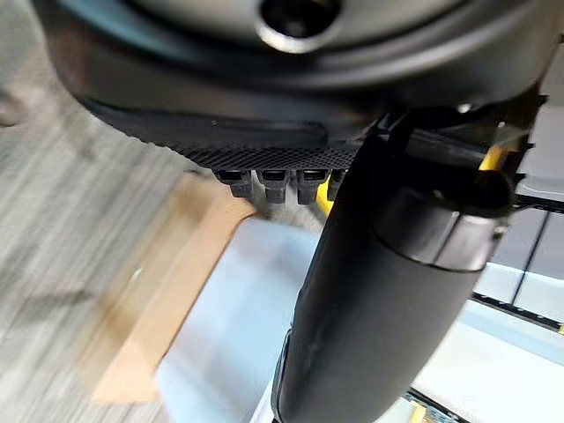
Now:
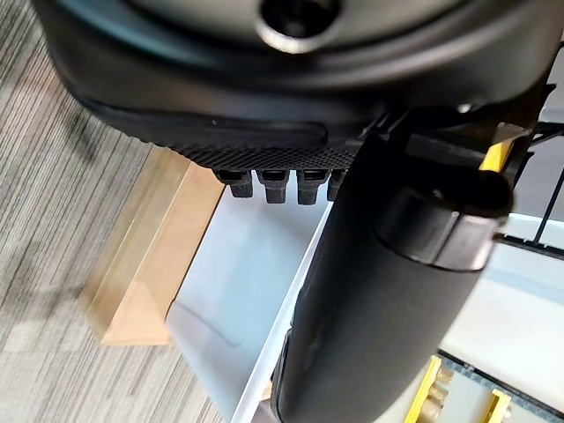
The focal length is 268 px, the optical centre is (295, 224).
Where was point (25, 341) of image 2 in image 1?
[13, 389]
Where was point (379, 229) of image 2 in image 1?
on the gripper
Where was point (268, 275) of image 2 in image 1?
[256, 341]
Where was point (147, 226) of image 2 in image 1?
[146, 283]
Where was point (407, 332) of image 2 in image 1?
on the gripper
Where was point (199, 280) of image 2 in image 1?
[190, 338]
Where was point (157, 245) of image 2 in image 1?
[153, 302]
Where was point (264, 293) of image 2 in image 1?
[252, 359]
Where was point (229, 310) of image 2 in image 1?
[216, 373]
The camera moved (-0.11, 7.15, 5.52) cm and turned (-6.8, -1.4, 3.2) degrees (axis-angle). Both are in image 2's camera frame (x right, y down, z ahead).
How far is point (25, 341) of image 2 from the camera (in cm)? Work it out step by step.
In image 1: (13, 389)
Lens distortion: too large to triangulate
Estimated depth ≈ 57.7 cm
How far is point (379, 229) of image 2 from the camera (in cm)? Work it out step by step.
In image 1: it moves with the camera, so can't triangulate
Estimated depth ≈ 6.2 cm
